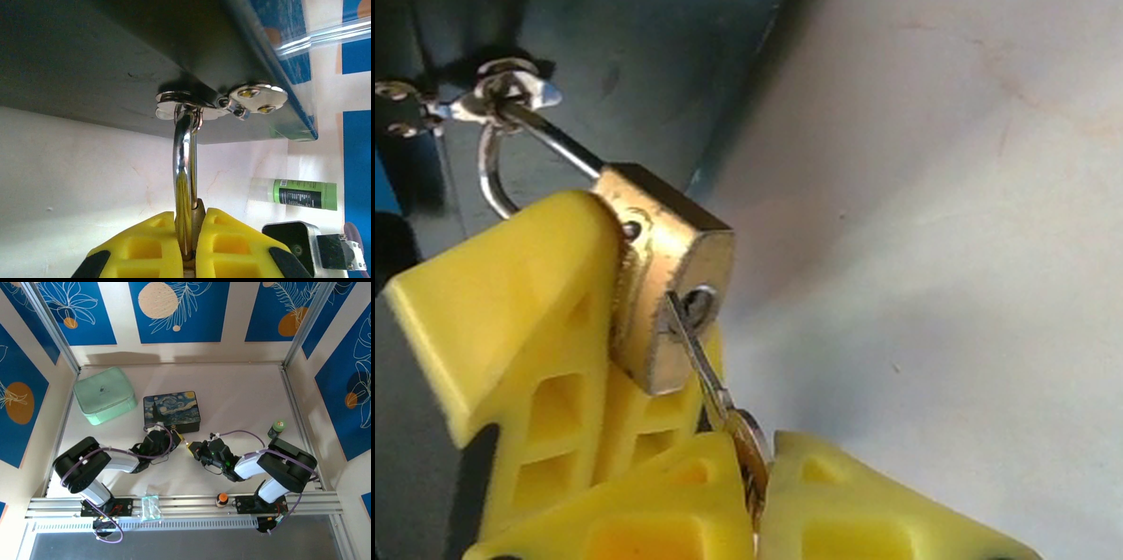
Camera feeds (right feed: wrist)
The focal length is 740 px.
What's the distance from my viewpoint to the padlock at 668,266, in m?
Somewhere near 0.115 m.
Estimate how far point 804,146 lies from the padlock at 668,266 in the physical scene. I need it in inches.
Roughly 3.1 in in a straight line.
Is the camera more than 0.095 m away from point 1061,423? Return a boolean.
true
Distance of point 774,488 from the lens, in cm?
7.9 cm, roughly.
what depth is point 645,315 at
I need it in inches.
Roughly 4.6 in.
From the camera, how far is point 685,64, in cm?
16.4 cm, roughly.
